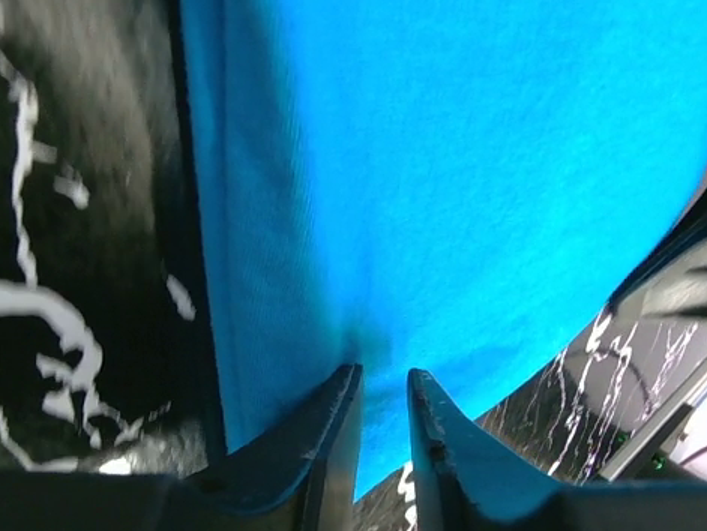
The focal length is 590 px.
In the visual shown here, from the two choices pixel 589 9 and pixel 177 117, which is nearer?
pixel 177 117

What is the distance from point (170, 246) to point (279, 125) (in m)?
0.03

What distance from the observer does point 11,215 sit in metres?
0.09

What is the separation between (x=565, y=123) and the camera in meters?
0.17

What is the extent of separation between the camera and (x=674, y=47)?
19.9 cm

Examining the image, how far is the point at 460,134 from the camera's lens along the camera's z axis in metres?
0.14

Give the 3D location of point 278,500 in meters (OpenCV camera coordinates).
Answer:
(-0.008, 0.026, 0.065)

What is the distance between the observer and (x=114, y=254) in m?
0.10

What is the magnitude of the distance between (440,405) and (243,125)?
63 millimetres

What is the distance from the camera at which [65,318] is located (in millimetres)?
96

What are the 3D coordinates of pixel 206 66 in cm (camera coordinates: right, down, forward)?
(-2.3, -3.1, 9.4)

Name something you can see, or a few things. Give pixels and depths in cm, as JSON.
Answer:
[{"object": "blue cloth", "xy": [505, 140], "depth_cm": 15.6}]

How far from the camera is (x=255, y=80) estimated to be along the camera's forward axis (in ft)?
0.32

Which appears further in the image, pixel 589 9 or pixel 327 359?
pixel 589 9

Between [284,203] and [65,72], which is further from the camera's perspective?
[284,203]

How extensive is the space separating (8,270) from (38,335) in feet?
0.04

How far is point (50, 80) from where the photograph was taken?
82mm

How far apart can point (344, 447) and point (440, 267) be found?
0.195 ft
